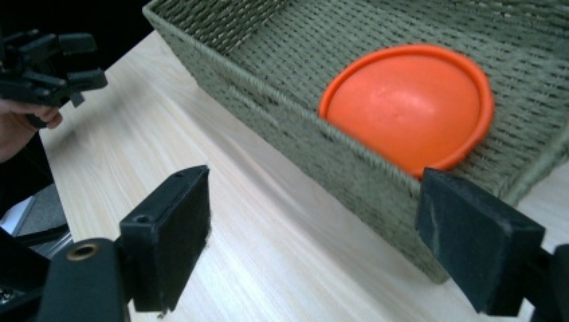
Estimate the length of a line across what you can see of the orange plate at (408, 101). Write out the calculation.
Actual span ≈ 14.1 cm
Edge pixels: (354, 62), (479, 141)
Span in the image = √((479 - 354)² + (141 - 62)²) = 148 px
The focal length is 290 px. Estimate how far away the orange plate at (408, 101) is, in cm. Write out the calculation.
Depth = focal length · actual span / span in the image = 290 · 14.1 / 148 = 27.6 cm
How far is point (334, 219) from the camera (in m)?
0.260
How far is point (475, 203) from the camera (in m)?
0.073
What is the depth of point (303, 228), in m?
0.266
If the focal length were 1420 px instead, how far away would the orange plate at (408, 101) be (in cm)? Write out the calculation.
Depth = focal length · actual span / span in the image = 1420 · 14.1 / 148 = 135.3 cm
